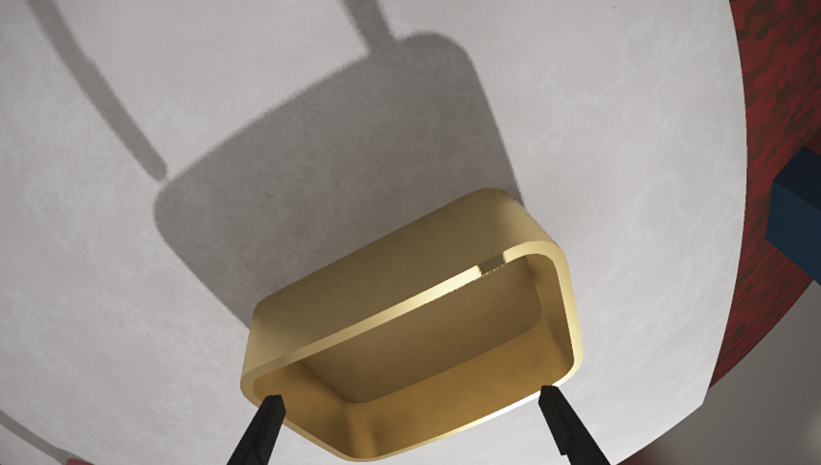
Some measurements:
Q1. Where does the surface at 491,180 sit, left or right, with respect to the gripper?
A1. Right

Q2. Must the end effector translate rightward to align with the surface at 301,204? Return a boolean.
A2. False

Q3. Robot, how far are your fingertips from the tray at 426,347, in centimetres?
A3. Approx. 6.4 centimetres

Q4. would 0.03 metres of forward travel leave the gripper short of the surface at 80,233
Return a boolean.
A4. False

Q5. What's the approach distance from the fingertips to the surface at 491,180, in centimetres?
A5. Approx. 4.5 centimetres

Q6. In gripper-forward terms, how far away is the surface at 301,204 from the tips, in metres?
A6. Approx. 0.035 metres

